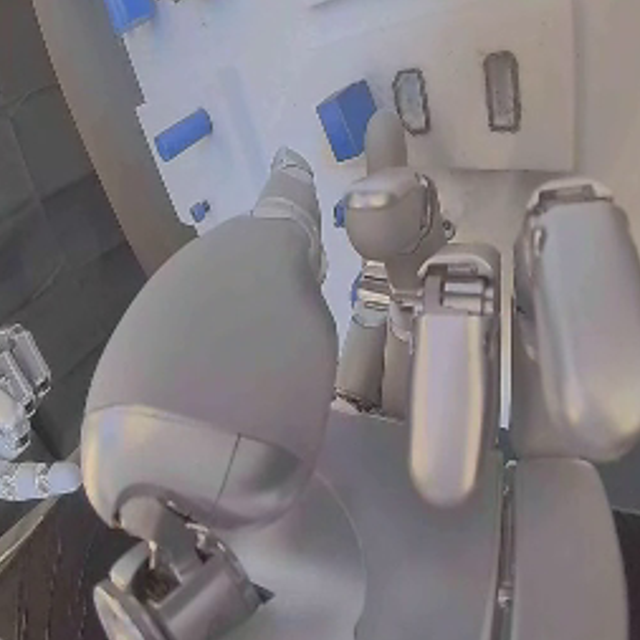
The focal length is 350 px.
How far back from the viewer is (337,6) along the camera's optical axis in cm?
11.8

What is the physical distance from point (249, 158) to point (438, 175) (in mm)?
123

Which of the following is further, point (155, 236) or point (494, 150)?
point (155, 236)

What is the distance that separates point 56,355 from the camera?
0.99 m

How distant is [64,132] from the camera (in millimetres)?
781

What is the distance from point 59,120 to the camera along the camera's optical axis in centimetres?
75.4

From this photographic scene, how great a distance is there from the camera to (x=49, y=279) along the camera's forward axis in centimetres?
89.4

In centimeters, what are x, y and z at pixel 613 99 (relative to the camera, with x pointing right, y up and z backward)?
(10.0, 5.2, -7.9)

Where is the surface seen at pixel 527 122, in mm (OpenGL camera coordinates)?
(74, 52, -98)

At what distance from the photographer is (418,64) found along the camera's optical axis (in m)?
0.11

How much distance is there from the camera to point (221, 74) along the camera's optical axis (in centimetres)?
17.6

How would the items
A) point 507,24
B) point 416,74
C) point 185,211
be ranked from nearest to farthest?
1. point 507,24
2. point 416,74
3. point 185,211

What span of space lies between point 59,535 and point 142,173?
1.06 m

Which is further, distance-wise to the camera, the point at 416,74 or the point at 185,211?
the point at 185,211

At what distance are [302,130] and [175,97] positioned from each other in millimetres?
115

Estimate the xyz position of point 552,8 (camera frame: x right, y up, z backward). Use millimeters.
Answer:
(73, 71, -71)

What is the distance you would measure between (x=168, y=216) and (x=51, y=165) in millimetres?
750

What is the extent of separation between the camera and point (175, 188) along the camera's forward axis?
0.29 metres

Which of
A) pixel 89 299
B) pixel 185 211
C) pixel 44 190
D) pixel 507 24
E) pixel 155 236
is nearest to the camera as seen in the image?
pixel 507 24

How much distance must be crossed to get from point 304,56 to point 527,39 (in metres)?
0.10

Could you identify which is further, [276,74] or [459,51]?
[276,74]

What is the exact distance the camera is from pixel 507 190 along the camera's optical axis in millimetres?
126

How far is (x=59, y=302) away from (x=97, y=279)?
15.5 cm
